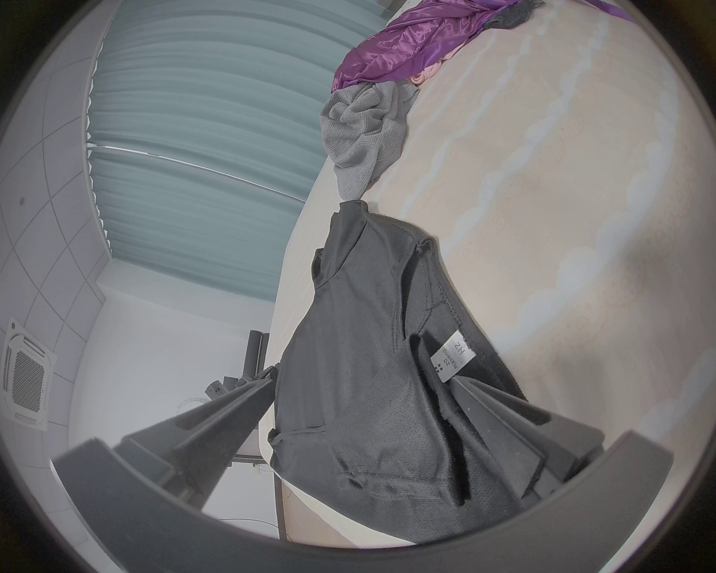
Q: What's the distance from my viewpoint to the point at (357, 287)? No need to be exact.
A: ~0.2m
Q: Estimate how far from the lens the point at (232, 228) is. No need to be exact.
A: ~1.6m
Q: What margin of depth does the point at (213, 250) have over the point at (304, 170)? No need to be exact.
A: ~0.5m
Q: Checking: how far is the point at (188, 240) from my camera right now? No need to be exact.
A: ~1.6m
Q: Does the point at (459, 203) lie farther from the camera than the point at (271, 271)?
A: No
